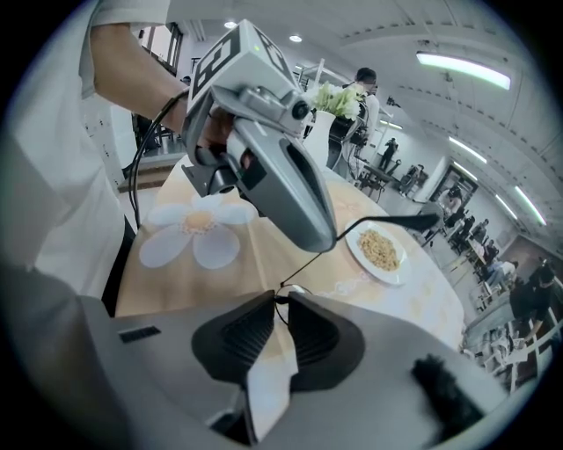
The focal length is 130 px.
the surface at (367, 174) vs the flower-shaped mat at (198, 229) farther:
the surface at (367, 174)
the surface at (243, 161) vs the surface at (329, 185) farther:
the surface at (329, 185)
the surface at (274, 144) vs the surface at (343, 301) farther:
the surface at (343, 301)
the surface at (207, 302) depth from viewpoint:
11.0 centimeters
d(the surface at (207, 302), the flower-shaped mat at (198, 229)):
10.6 centimeters
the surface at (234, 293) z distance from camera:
12.5 centimeters
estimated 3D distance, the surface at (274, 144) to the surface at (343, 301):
18.5 centimeters
